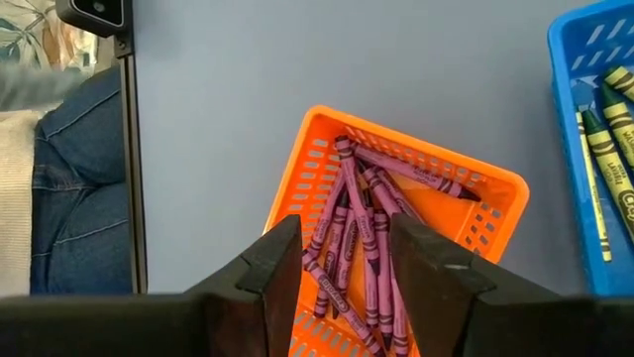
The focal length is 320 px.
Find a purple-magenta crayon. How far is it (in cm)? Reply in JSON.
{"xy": [367, 154], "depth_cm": 19.8}
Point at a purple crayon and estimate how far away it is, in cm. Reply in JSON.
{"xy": [342, 142], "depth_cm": 19.1}
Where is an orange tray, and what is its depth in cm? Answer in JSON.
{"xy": [478, 223], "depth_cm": 17.6}
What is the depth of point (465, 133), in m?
0.20
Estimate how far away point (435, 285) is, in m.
0.07
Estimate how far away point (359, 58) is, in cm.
22.4
